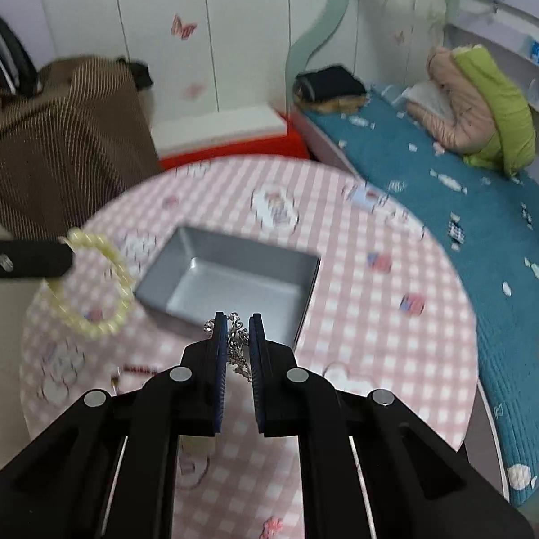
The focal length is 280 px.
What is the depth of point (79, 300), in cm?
30.7
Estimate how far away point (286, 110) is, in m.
1.394
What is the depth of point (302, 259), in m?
0.246
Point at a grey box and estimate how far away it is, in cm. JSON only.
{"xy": [205, 273], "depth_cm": 31.5}
